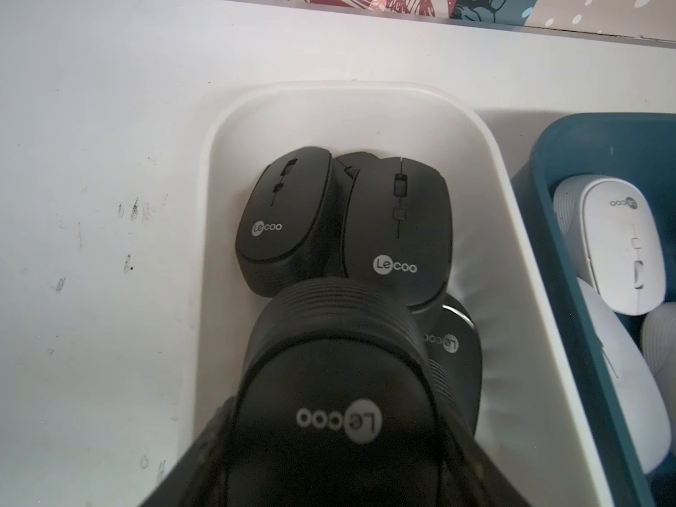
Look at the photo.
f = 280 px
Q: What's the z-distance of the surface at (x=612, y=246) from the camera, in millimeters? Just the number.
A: 194
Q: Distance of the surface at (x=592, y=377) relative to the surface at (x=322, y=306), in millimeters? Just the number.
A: 131
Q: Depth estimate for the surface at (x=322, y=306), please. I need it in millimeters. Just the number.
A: 79
